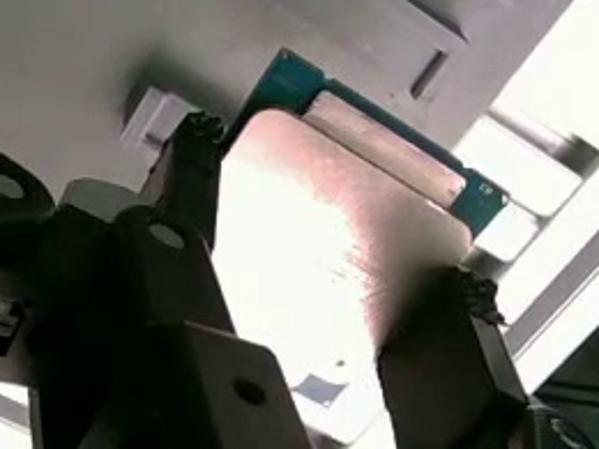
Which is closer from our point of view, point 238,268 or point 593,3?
point 238,268

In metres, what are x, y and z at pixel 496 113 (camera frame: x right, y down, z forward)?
(0.051, -0.028, 0.243)

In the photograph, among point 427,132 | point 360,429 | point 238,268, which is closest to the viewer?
point 238,268

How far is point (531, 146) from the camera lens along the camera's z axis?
0.815 ft

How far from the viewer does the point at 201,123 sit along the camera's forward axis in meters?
0.144

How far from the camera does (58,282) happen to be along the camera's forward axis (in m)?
0.107

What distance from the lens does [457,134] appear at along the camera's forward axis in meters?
0.237

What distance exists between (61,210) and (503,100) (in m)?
0.155

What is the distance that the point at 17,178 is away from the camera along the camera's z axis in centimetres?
10.9

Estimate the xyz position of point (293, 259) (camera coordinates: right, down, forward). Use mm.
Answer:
(-1, 6, 148)

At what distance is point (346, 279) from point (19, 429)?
0.579 ft

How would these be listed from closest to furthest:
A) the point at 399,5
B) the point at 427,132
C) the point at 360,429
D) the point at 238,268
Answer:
the point at 238,268 → the point at 399,5 → the point at 427,132 → the point at 360,429

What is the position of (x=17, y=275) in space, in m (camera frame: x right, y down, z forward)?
(-0.033, 0.006, 0.106)

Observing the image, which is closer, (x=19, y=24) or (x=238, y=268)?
(x=238, y=268)

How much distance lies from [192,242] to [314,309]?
47mm

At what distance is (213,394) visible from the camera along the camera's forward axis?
0.082 m

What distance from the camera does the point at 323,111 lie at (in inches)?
5.43

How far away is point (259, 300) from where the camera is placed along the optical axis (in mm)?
152

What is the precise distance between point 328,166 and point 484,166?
11.9cm

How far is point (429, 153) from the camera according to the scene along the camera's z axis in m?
0.143

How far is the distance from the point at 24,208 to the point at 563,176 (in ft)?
0.588

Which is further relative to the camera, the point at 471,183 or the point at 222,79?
the point at 222,79

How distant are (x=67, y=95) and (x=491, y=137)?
10.9cm
